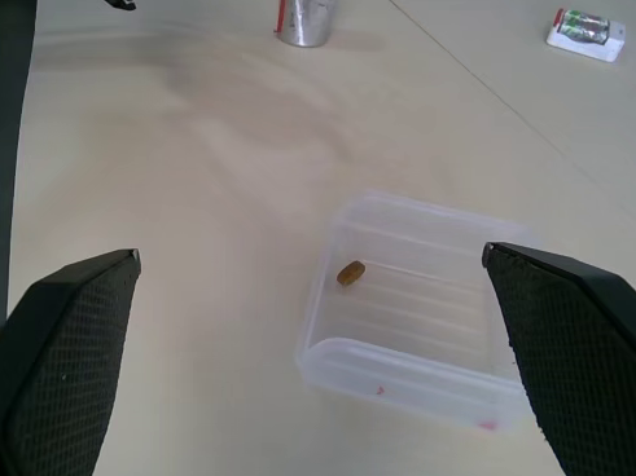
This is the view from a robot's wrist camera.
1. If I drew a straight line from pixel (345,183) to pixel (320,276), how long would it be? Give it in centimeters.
8.7 cm.
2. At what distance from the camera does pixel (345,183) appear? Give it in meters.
0.345 m.
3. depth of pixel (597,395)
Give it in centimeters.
7.4 cm.
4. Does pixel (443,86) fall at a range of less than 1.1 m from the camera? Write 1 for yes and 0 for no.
1
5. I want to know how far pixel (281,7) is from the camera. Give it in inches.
18.3 in.
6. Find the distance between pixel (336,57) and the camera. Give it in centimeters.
47.4 cm.
